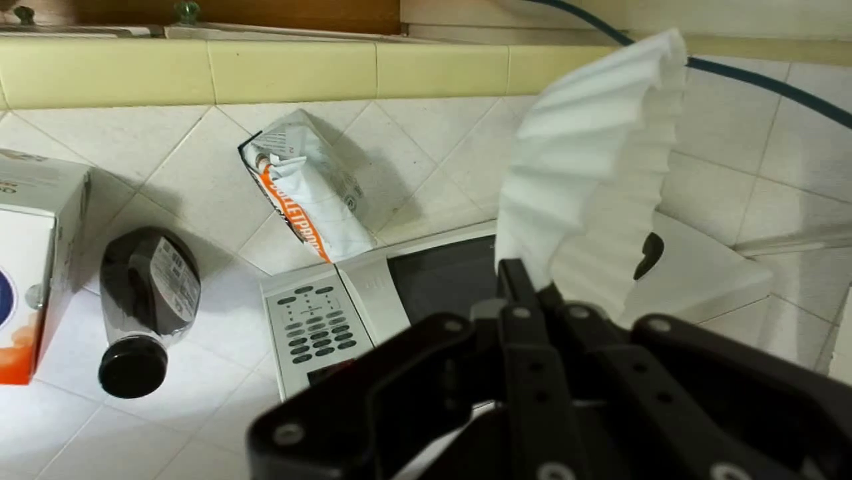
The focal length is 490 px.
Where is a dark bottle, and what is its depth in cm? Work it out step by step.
Position in the image: (150, 287)
Endpoints: (102, 311), (197, 312)
Span in the image = √((197 − 102)² + (312 − 311)²) = 95 px
Actual span ≈ 7.8 cm
Distance from the camera = focal length × actual span / span in the image = 490 × 7.8 / 95 = 40.2 cm
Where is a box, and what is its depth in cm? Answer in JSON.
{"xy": [40, 253], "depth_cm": 33.3}
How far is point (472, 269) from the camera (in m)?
0.52
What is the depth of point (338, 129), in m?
0.51
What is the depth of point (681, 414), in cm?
8.3
